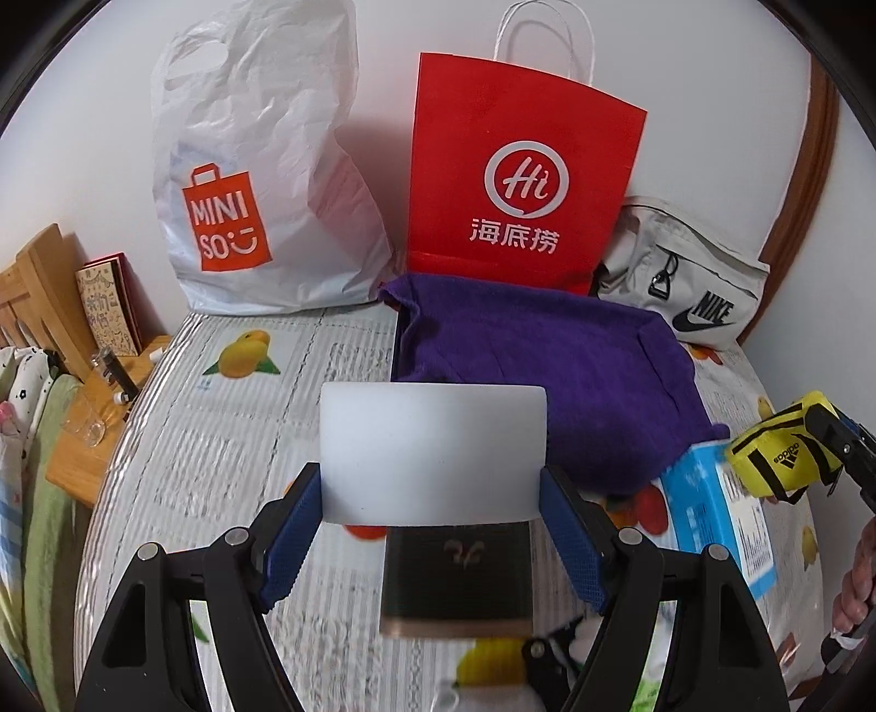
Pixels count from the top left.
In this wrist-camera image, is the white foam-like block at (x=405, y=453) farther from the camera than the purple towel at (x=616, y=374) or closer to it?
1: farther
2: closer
2
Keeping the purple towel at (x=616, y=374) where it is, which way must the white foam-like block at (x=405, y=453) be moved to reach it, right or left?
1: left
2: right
2
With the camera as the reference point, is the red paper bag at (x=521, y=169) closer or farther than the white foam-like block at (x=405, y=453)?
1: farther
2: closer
1
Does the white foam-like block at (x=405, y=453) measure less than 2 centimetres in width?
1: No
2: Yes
1
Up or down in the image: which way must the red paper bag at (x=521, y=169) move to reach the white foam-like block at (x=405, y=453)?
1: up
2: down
2
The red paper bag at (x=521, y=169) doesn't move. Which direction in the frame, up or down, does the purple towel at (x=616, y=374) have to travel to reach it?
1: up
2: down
1
